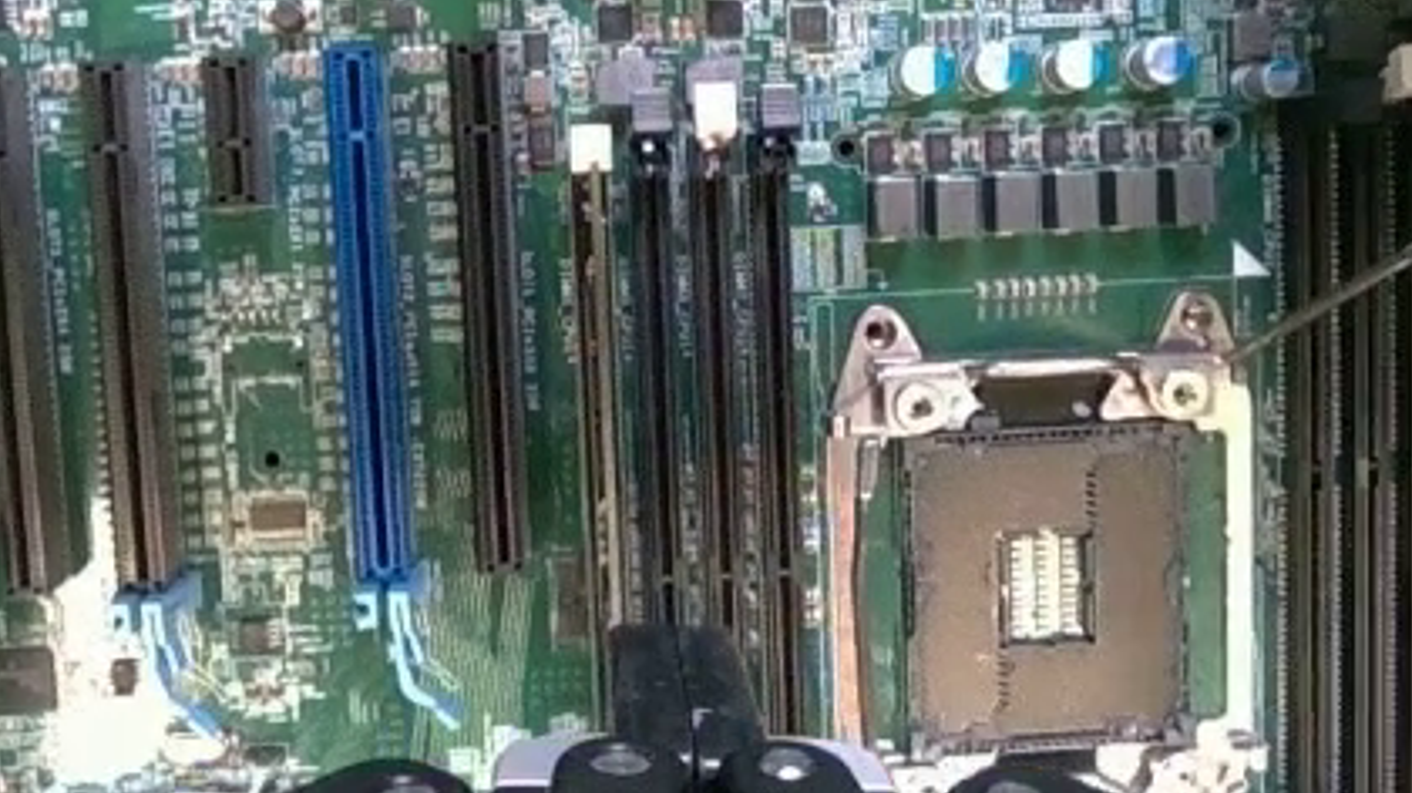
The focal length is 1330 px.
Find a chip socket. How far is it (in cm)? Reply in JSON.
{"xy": [1047, 532], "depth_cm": 23.6}
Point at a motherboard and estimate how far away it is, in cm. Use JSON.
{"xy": [358, 257], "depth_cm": 22.5}
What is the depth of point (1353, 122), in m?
0.224
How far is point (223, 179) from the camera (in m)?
0.223
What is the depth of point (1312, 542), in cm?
23.6
